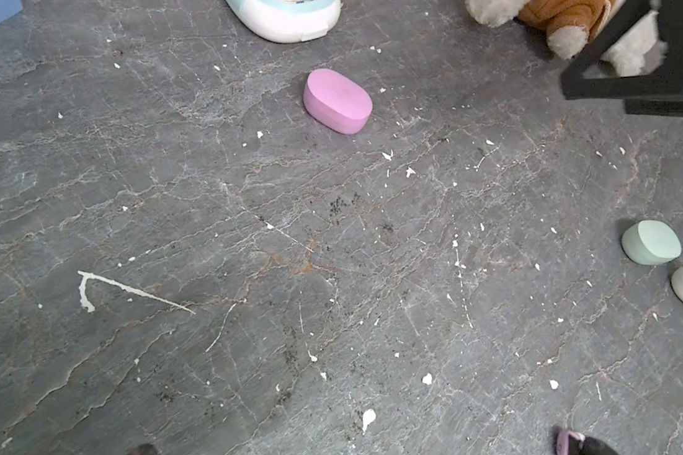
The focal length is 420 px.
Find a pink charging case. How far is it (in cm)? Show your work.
Position in the image: (336, 99)
Edges: (306, 81), (366, 121)
Span in pixels = sqrt((366 - 306)^2 + (121 - 81)^2) = 72 px
Real span ≈ 5.8 cm
Distance = focal length * real span / span in pixels = 420 * 5.8 / 72 = 33.8 cm
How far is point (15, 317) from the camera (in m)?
0.229
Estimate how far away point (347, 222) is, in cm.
33.1
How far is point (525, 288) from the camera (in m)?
0.367
